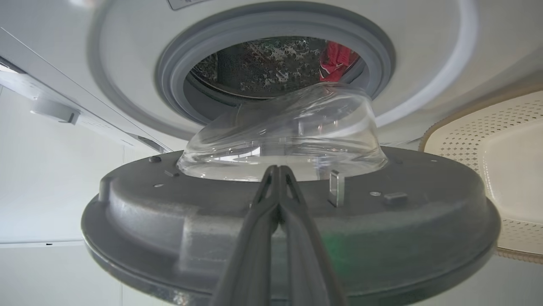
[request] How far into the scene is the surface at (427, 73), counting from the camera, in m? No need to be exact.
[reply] 0.25 m
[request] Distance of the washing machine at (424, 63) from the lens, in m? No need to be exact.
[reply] 0.24 m
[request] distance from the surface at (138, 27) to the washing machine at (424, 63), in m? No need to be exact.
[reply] 0.30 m
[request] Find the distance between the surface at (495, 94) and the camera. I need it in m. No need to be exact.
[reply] 0.28 m
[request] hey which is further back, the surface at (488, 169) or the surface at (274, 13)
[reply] the surface at (488, 169)
